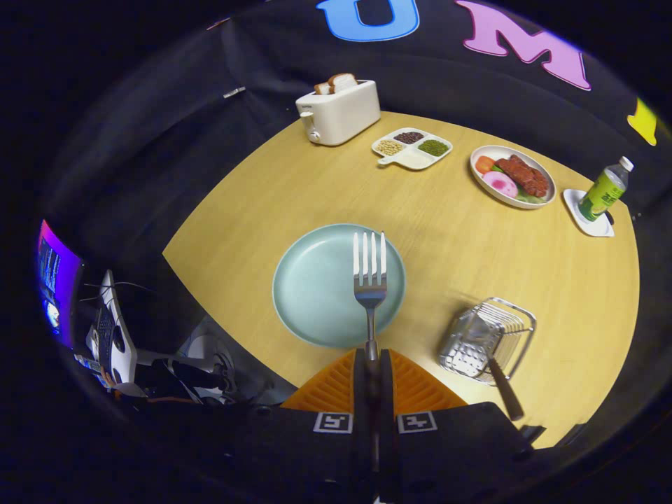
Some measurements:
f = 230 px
<question>Estimate how far from the lens the spot at pixel column 416, row 298 is.
1: 21.6 cm 2: 15.1 cm 3: 31.0 cm 4: 44.5 cm</question>
<answer>3</answer>
<question>Tell me the distance from the viewpoint to the spot at pixel column 378, row 212.
1: 40.4 cm 2: 78.2 cm</question>
<answer>1</answer>
<question>What's the camera's distance to the spot at pixel column 378, row 143?
1: 24.0 cm 2: 49.2 cm</question>
<answer>2</answer>
<question>Distance of the spot at pixel column 252, row 192 from the lens?
1: 18.3 cm 2: 10.7 cm 3: 31.3 cm 4: 53.6 cm</question>
<answer>4</answer>
<question>Give me the depth of the spot at pixel column 468, row 127.
1: 24.4 cm 2: 49.3 cm 3: 12.1 cm</question>
<answer>2</answer>
<question>Work out how far the spot at pixel column 564, row 187 is from the camera's viewpoint.
1: 30.5 cm 2: 45.0 cm</question>
<answer>1</answer>
<question>distance the spot at pixel column 564, row 187 and the spot at pixel column 416, row 298
1: 47.5 cm 2: 24.9 cm 3: 90.7 cm 4: 13.0 cm</question>
<answer>1</answer>
